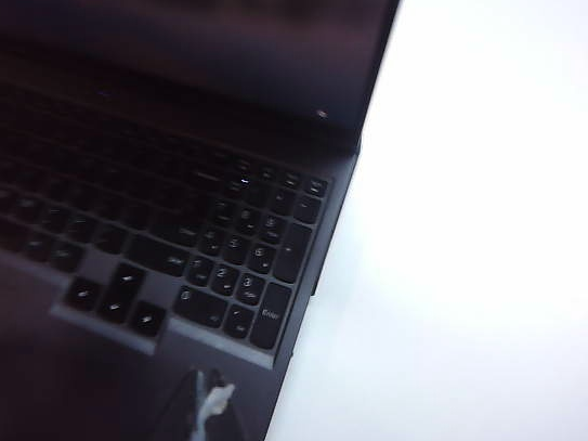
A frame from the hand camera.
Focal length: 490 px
Give me the fingertip distance to the keypad @ (248,251). [cm] Tell me briefly. 19.3 cm, roughly.
